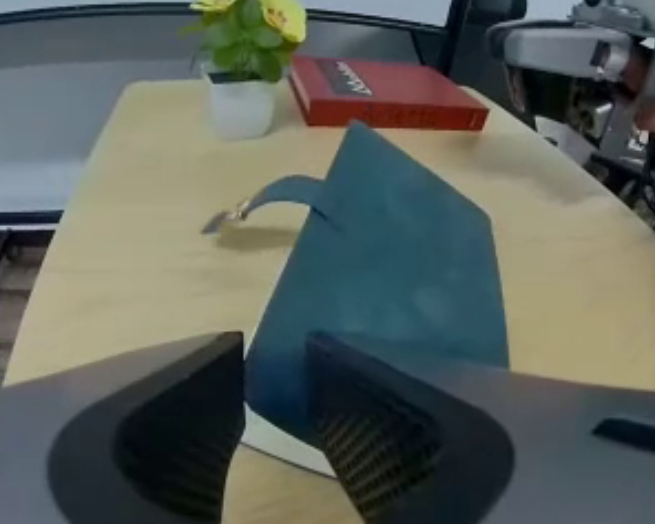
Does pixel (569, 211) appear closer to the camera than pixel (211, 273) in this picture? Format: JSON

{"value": false}

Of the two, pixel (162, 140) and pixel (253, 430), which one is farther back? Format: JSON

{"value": "pixel (162, 140)"}

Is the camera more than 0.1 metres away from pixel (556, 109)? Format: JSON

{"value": true}

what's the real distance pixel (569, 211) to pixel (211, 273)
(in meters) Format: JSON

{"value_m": 0.374}

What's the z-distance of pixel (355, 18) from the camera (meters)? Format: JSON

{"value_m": 0.497}

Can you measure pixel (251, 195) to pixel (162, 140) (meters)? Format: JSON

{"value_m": 0.134}

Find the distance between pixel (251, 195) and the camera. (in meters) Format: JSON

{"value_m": 0.274}

